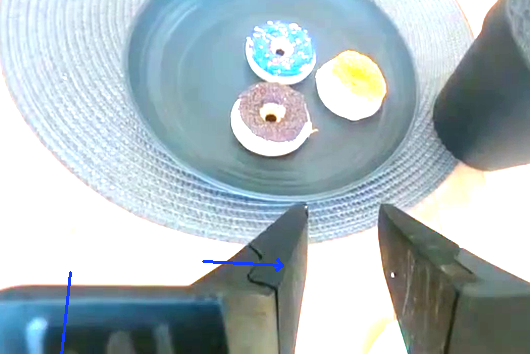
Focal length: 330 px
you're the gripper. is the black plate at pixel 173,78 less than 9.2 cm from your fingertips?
No.

